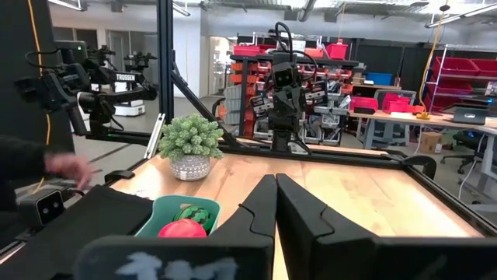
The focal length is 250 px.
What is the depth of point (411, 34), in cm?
410.5
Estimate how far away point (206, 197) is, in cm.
50.3
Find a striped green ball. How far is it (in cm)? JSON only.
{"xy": [192, 212], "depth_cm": 34.8}
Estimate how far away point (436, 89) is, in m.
3.37
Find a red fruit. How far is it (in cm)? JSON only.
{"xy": [183, 229], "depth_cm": 29.5}
